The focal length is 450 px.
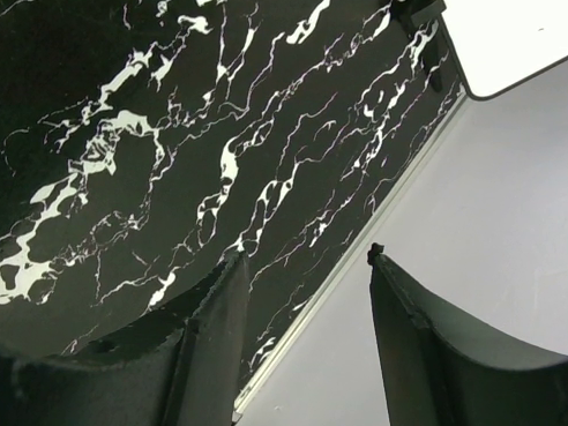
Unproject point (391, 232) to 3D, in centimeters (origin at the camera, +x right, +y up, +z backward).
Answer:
(13.4, -2.4, -55.6)

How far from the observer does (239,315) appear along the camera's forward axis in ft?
0.44

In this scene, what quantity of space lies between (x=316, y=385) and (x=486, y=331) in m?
0.45

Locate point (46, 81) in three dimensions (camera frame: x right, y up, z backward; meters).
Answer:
(-0.134, 0.074, -0.260)

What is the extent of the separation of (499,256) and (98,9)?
0.42 m

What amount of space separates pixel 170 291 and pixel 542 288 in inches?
13.66

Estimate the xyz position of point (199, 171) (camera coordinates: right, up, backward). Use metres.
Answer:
(-0.062, 0.031, -0.338)

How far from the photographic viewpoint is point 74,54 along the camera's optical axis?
0.863ft

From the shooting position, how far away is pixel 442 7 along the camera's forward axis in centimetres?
38.1

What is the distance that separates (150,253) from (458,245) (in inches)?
13.17

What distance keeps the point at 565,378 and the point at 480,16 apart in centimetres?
44.0

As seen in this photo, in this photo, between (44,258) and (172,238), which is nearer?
(44,258)

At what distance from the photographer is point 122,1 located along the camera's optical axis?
10.55 inches

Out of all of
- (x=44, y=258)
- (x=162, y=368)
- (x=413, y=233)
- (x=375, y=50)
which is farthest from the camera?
(x=413, y=233)

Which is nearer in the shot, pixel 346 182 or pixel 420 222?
pixel 346 182

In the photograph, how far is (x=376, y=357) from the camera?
1.581ft

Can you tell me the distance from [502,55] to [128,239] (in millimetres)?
388

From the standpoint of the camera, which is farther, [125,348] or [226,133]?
[226,133]

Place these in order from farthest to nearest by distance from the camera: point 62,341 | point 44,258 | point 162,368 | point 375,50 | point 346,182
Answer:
point 346,182
point 375,50
point 62,341
point 44,258
point 162,368

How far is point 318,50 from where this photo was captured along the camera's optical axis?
1.188ft

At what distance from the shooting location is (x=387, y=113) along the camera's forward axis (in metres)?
0.44

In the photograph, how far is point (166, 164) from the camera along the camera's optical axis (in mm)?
321

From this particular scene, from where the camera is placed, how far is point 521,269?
446 mm
